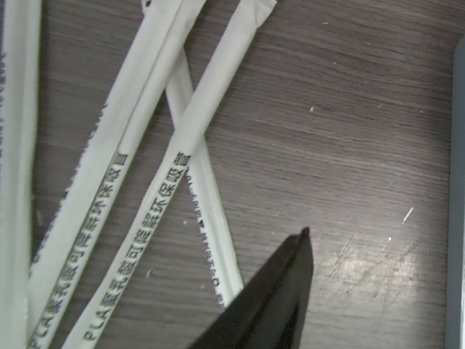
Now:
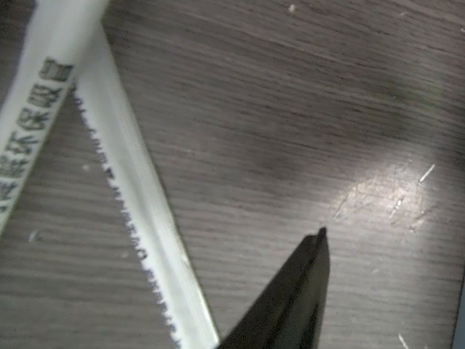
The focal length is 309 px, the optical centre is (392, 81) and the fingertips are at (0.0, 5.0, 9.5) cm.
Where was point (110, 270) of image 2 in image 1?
[192, 299]
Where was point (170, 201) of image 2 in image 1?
[234, 244]
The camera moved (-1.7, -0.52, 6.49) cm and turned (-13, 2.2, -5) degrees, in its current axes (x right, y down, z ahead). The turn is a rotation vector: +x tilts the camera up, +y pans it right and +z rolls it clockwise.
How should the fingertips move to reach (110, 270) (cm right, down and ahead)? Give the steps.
In image 1: (192, 299)
Lens distortion: small, but non-square pixels can throw off triangulation
Depth ≈ 10.9 cm
Right of the camera ≈ -10.0 cm
Down from the camera ≈ 6.3 cm
Offset = (right, down, depth) - fingertips = (-10.0, 6.3, 10.9) - (0.0, 5.0, 9.5) = (-10.0, 1.3, 1.4) cm
Between the fingers? no
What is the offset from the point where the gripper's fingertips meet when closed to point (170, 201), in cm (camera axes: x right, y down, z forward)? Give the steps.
In image 1: (234, 244)
Lens distortion: small
Without the rotation = (234, 244) rotated by (13, -2.2, 5) degrees = (223, 152)
Disparity in x = 223 - 170 = 53 px
Pixels from centre = 223 - 392 = -169 px
Depth = (focal length · move right - pixels from centre · move ahead) / disparity = (309 · (-1.7) - (-169) · 6.49) / 53 = (-525.3 - (-1096.81)) / 53 = 571.51 / 53 = 10.8 cm
Right of the camera ≈ -7.8 cm
Down from the camera ≈ 4.0 cm
Offset = (right, down, depth) - fingertips = (-7.8, 4.0, 10.8) - (0.0, 5.0, 9.5) = (-7.8, -1.0, 1.3) cm
Between the fingers? no
